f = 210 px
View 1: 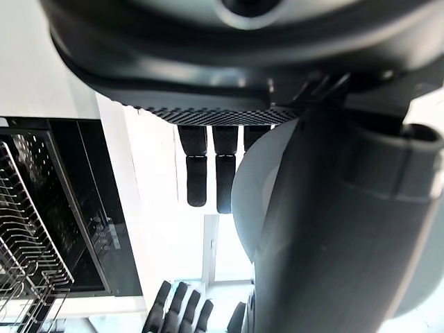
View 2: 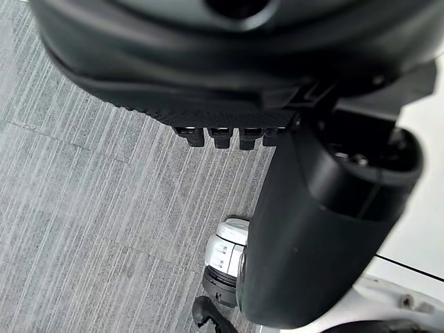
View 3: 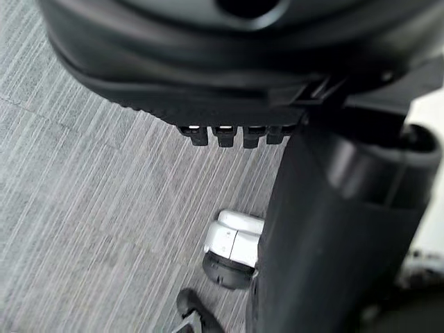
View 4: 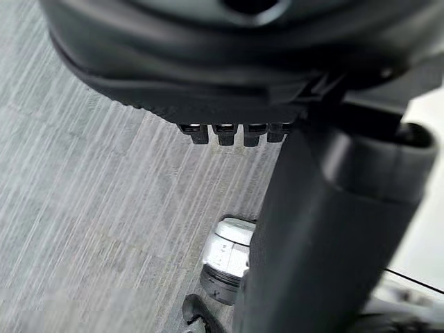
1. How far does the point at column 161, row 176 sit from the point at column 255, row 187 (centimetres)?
~28.5 centimeters
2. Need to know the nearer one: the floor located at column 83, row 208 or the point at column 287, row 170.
the point at column 287, row 170
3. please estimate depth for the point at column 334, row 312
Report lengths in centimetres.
~7.3 centimeters
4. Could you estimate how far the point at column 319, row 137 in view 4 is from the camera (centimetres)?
~5.9 centimeters
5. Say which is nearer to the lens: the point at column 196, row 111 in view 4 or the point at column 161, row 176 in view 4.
the point at column 196, row 111 in view 4
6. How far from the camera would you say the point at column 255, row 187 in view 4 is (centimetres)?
~62.7 centimeters
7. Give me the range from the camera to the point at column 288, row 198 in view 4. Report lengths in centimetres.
~7.0 centimeters
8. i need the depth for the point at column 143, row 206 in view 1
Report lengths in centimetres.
~44.4 centimeters
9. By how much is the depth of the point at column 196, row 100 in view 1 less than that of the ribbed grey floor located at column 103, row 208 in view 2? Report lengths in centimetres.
56.6 centimeters
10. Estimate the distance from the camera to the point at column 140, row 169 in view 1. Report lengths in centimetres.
~39.7 centimeters
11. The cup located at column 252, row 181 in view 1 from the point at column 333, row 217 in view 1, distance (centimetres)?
~3.6 centimeters
